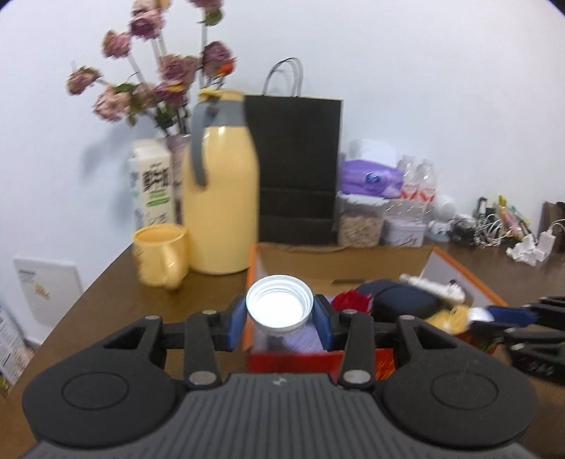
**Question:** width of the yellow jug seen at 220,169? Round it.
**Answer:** 13 cm

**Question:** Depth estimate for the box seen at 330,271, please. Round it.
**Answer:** 43 cm

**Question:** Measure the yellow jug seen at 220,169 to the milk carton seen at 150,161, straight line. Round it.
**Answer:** 18 cm

